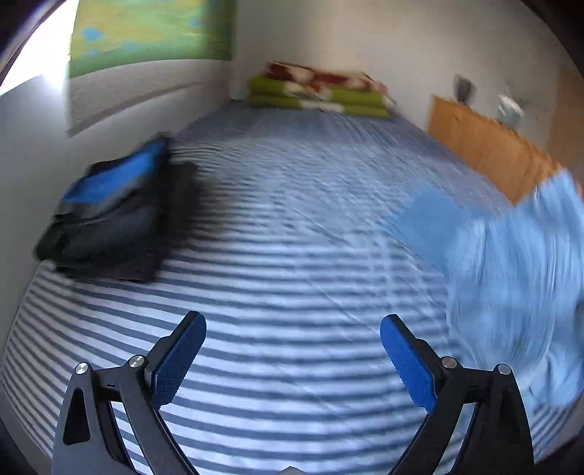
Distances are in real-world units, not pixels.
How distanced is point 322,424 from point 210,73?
5.150ft

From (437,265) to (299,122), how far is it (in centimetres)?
84.7

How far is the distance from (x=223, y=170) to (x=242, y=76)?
139.7cm

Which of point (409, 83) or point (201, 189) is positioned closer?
point (201, 189)

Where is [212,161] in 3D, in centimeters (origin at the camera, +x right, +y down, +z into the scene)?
(-22.0, -23.8, 57.4)

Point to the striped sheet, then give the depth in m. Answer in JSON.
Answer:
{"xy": [292, 238], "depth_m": 0.361}

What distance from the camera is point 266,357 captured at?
8.95 inches

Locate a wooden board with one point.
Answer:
(489, 146)

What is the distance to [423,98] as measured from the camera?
1168 mm

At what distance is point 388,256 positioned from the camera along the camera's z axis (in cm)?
33.7

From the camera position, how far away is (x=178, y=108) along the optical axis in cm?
81.8

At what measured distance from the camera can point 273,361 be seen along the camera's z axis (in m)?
0.224

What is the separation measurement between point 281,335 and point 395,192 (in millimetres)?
408

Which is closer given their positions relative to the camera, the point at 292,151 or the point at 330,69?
the point at 292,151

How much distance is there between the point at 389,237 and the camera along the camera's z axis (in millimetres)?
367

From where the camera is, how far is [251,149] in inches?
25.12

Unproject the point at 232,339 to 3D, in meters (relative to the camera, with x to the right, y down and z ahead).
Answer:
(-0.067, 0.108, 0.240)

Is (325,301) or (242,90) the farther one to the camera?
(242,90)

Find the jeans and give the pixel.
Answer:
[518, 278]

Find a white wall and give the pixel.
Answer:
[29,146]

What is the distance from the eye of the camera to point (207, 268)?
1.024 feet
